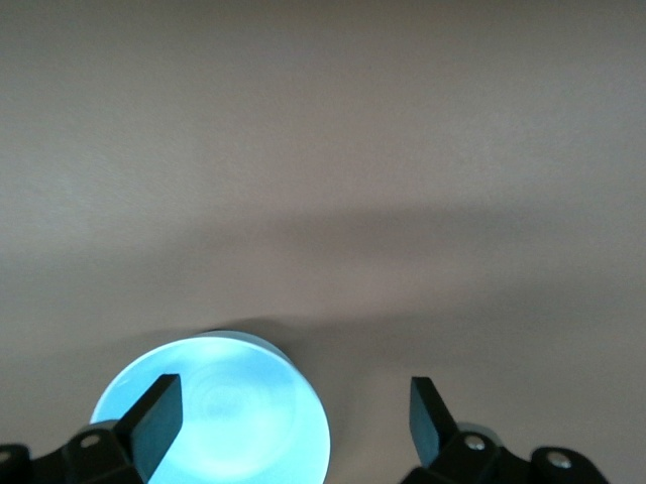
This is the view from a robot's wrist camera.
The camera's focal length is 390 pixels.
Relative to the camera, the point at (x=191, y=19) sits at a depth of 217 millimetres.
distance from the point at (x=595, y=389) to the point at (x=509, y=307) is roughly 84 millimetres
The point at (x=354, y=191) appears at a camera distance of 232 millimetres.
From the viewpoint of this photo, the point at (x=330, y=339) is 240 millimetres away.
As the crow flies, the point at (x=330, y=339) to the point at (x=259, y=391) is 53 millimetres.
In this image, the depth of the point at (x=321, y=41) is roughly 223 millimetres.
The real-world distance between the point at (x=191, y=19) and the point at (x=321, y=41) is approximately 74 millimetres.
